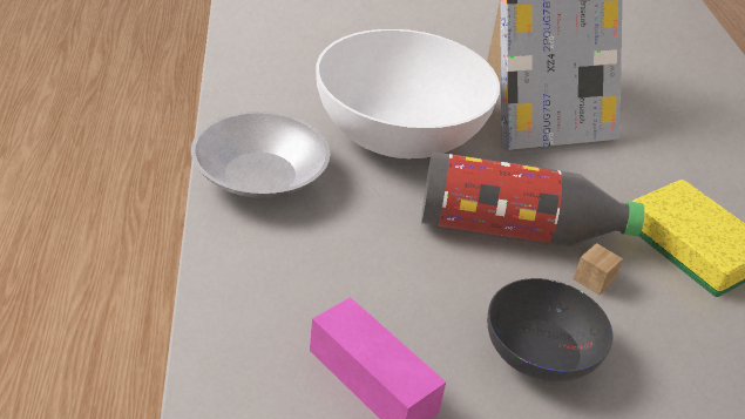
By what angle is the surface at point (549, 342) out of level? 0°.
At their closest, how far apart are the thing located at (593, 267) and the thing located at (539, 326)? 4 centimetres.
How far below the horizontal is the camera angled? 40°.
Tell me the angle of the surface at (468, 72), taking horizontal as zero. 72°.
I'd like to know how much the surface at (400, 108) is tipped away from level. 8°.
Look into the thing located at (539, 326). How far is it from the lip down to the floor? 3 centimetres.
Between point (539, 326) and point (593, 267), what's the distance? 8 centimetres.
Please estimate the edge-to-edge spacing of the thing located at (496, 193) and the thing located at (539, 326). 7 centimetres.
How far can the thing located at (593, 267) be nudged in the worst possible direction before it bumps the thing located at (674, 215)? 6 centimetres.
